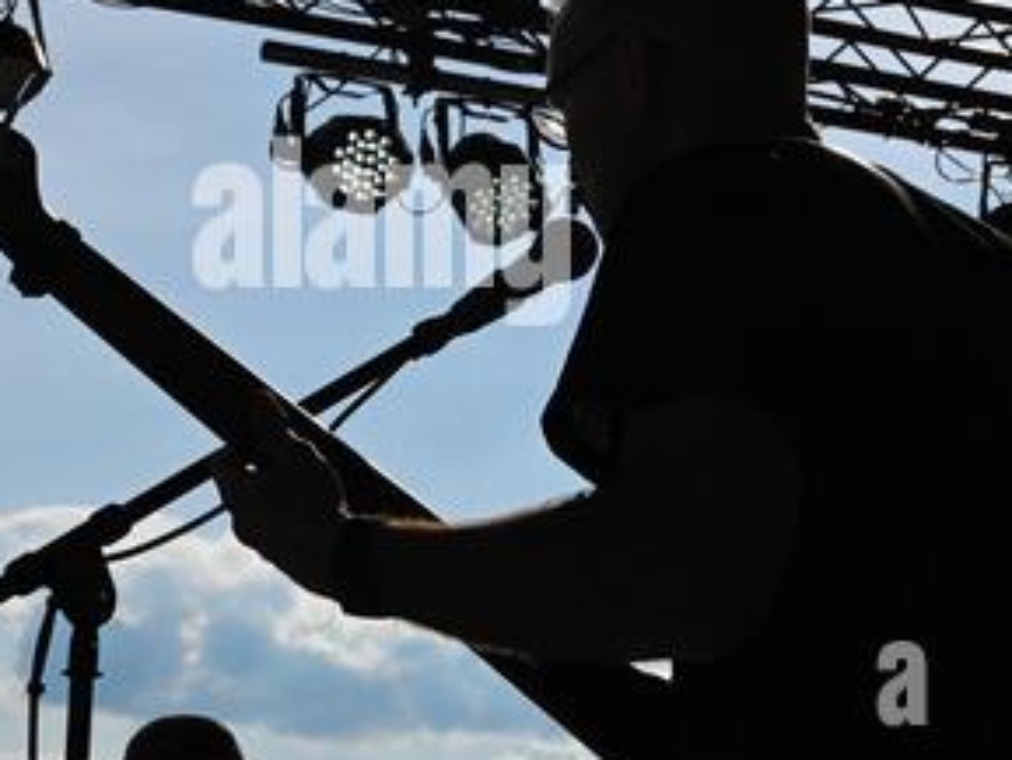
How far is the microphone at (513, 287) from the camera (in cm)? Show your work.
Edges: (408, 337), (597, 239)
True span parallel to the image plane ~ 36.7 cm
Apparent span = sqrt((597 - 408)**2 + (337 - 239)**2) = 213 px
Focal length ~ 1890 px
Depth = focal length * true span / apparent span = 1890 * 36.7 / 213 = 325.6 cm
